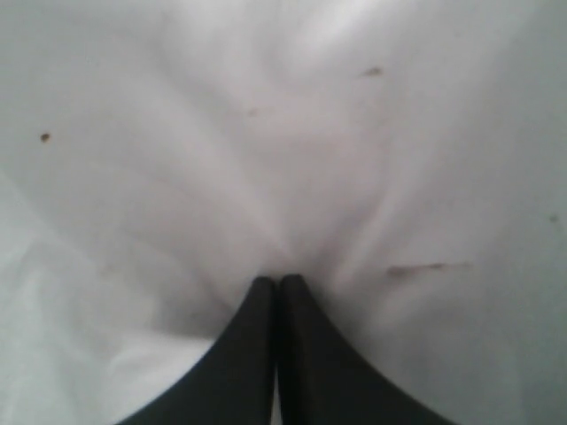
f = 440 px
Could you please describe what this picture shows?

A blurry close-up of a pale, softly creased surface that looks like fabric, with a few small brownish marks on it and a dark, pointed shape at the bottom that is probably the gripper.

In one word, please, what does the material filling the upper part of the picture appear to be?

Fabric

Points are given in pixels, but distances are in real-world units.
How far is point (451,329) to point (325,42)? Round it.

About 8 cm.

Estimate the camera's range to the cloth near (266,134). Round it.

About 12 cm.

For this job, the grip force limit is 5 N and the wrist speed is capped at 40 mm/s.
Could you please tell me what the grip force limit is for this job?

5 N

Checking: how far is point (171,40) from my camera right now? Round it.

About 12 cm.

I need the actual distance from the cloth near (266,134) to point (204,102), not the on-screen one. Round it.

About 2 cm.

